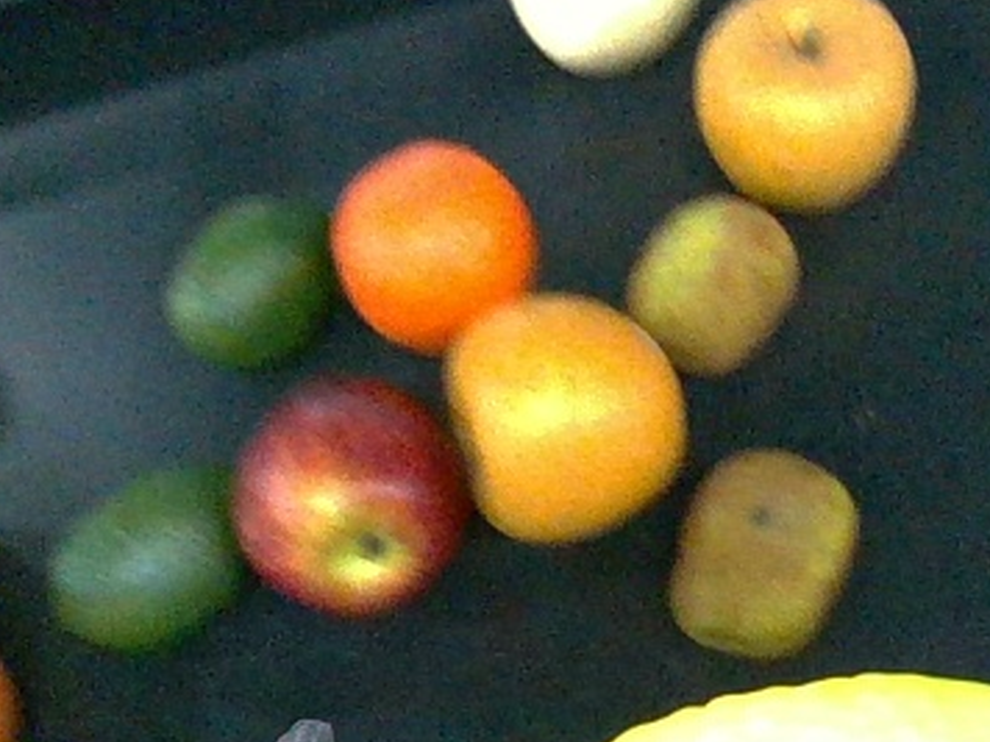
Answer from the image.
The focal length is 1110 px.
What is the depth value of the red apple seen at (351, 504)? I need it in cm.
36.1cm.
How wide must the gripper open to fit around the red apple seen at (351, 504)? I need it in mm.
79mm.
